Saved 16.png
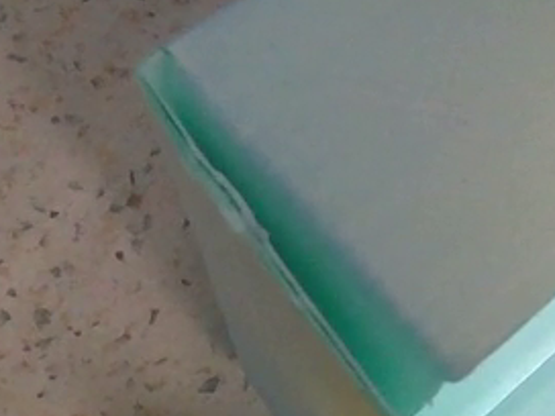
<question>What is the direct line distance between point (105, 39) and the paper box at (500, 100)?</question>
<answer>Roughly 12.4 cm.</answer>
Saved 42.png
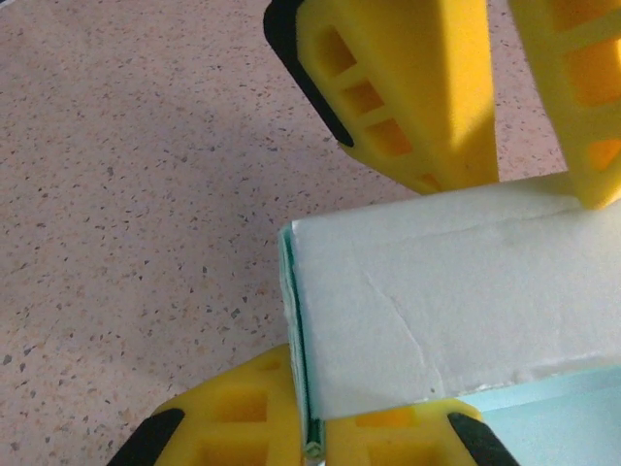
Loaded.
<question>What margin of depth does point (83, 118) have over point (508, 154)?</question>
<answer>3.8 cm farther.</answer>
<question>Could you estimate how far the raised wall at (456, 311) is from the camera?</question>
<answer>Roughly 6.8 cm from the viewpoint.</answer>
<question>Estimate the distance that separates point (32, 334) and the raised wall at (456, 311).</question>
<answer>I'd say 19.4 cm.</answer>
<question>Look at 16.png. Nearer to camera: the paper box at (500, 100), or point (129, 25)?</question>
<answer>The closer one is the paper box at (500, 100).</answer>
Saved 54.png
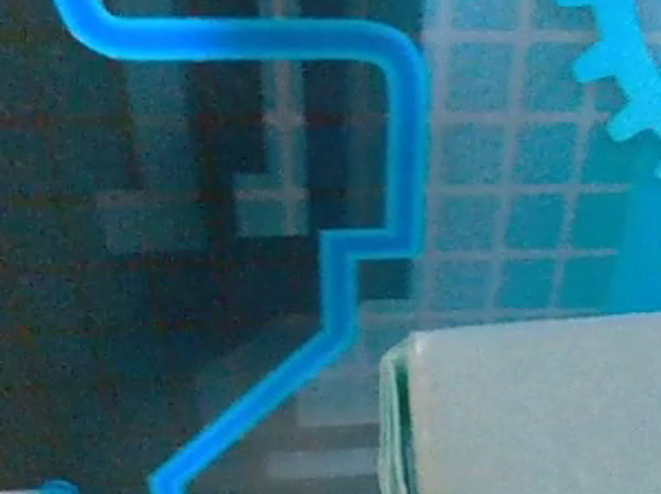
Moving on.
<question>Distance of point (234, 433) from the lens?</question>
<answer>Roughly 50.6 cm.</answer>
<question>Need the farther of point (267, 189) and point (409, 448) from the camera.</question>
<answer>Point (267, 189) is more distant.</answer>
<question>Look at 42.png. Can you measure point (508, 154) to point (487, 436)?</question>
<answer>Around 18.8 cm.</answer>
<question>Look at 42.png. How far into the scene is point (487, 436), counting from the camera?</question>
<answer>Approximately 5.7 cm.</answer>
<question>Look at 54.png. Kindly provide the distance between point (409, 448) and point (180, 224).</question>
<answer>36.7 cm or so.</answer>
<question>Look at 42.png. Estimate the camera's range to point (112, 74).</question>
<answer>Its depth is about 26.6 cm.</answer>
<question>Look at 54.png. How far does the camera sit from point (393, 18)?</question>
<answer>38.5 cm or so.</answer>
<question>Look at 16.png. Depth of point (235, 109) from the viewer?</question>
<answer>It's roughly 6.9 cm from the lens.</answer>
